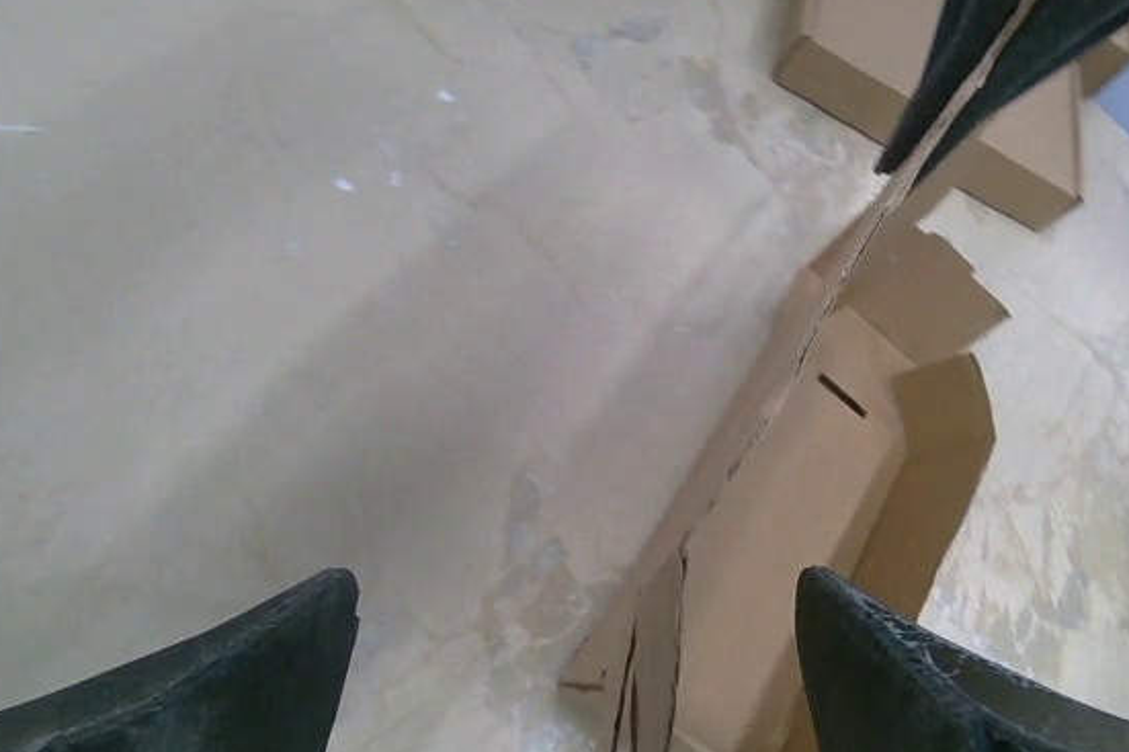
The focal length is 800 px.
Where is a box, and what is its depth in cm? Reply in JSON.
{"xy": [861, 474], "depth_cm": 37.9}
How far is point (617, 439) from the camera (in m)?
0.335
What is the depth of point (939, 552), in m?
0.325
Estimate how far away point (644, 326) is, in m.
0.360
